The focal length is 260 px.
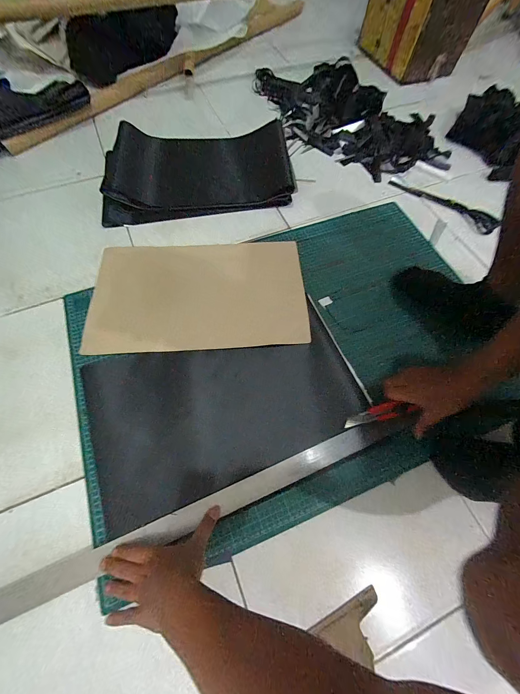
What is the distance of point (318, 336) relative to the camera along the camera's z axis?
0.548 m

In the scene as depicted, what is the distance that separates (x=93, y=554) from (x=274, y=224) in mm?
790

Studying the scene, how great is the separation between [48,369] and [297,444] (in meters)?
0.519

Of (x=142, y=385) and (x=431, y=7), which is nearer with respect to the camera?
(x=142, y=385)

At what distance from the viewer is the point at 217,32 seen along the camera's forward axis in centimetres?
106.9

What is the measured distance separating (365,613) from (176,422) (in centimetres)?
41.4

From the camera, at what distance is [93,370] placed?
1.676 ft

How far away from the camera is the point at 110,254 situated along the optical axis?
61.6 cm

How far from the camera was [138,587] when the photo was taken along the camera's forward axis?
0.342m

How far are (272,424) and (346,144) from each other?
890 millimetres

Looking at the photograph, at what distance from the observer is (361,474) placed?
1.491ft

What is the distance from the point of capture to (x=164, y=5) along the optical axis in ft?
2.776

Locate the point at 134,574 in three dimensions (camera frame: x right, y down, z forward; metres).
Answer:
(-0.176, 0.320, 0.354)

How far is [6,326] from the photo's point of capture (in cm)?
54.9

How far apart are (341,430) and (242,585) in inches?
11.11

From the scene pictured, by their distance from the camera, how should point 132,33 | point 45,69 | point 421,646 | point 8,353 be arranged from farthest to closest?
1. point 45,69
2. point 132,33
3. point 8,353
4. point 421,646

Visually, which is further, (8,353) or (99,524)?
(8,353)

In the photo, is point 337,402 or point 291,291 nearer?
point 337,402

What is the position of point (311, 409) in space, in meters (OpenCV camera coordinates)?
(0.097, 0.120, 0.487)

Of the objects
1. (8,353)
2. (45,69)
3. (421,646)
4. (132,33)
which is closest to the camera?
(421,646)

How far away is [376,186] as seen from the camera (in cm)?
78.6

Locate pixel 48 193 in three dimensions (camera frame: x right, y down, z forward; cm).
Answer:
(-60.0, -43.5, 72.7)

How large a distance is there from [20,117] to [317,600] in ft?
4.488
